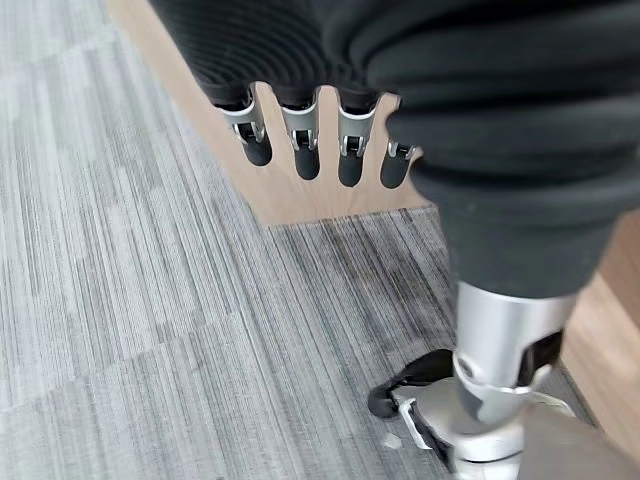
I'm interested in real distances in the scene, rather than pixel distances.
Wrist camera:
dist pixel (611, 268) to pixel (206, 289): 774 millimetres
pixel (611, 268) distance from lens: 566 millimetres
nearer to lens (pixel (94, 248) / pixel (259, 385)): Pixel (259, 385)
farther object (pixel (460, 217) | pixel (262, 261)): Pixel (262, 261)
pixel (203, 193) → pixel (259, 385) length: 448 millimetres
